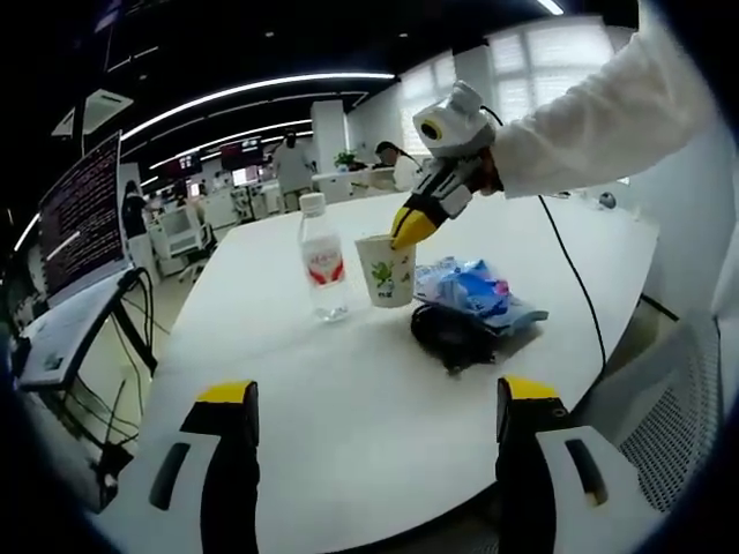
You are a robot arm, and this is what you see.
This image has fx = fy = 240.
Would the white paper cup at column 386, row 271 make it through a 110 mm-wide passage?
Yes
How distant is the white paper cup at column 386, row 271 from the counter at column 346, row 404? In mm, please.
154 mm
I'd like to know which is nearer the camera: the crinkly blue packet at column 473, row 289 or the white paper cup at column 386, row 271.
The white paper cup
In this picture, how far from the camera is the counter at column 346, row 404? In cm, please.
22.6 cm
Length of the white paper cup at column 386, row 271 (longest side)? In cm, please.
9.0 cm
